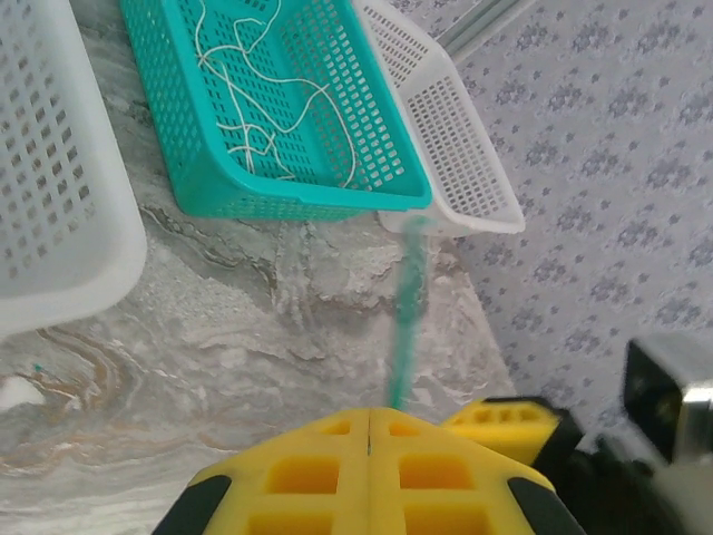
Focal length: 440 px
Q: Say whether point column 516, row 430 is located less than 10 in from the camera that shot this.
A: yes
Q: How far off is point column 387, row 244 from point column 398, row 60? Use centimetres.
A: 33.5 cm
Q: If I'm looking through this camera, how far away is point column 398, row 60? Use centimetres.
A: 69.6 cm
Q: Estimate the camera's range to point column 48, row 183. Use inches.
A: 8.5 in
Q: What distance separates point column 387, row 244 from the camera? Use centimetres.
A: 55.2 cm
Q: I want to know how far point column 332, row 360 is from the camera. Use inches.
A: 15.9 in
